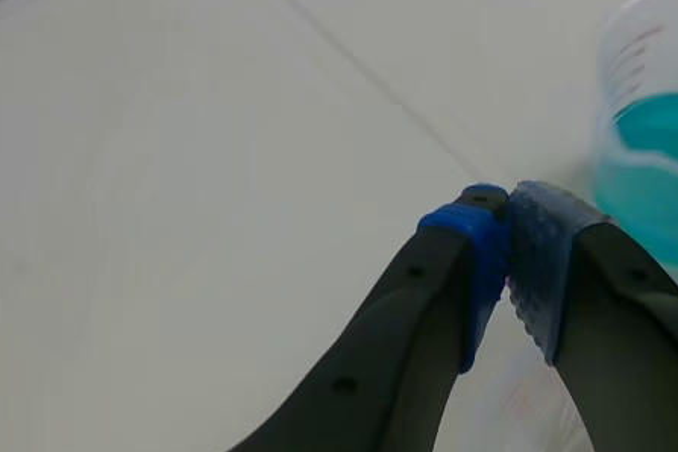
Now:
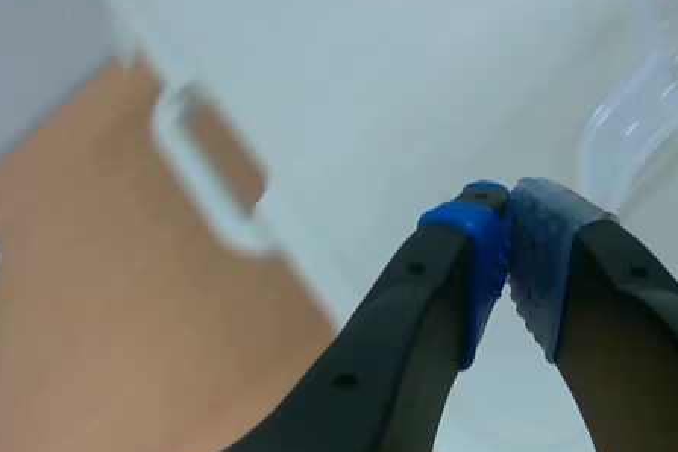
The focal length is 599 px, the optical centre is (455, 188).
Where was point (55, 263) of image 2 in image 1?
out of view
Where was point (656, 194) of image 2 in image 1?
out of view
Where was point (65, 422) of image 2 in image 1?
out of view
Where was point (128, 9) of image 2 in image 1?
out of view
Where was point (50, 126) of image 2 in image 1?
out of view
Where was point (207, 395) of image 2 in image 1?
out of view
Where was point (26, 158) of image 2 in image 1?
out of view
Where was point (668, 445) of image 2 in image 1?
on the gripper
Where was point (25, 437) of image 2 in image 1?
out of view
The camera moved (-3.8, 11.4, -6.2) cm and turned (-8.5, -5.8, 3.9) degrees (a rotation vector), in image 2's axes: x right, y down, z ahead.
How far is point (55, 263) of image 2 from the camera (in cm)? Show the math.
In image 1: out of view, so can't triangulate
Depth by eye ~ 62.3 cm
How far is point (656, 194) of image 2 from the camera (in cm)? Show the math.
In image 1: out of view, so can't triangulate
Depth by eye ~ 29.3 cm
